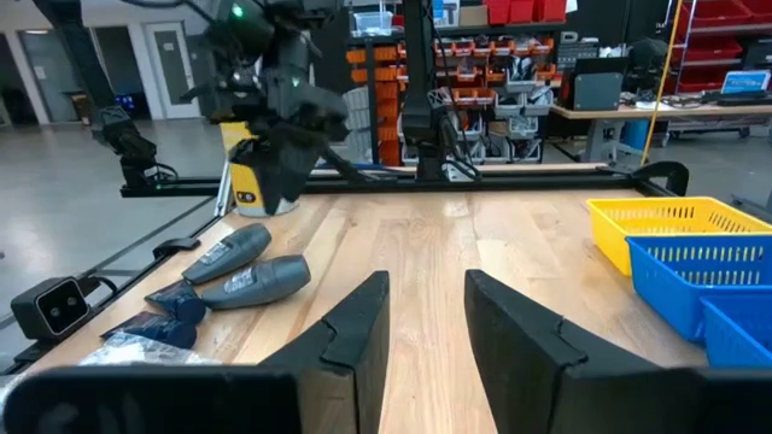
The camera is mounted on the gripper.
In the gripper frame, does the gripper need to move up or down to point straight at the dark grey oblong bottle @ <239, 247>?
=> Down
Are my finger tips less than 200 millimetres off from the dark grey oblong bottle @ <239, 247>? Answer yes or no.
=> No
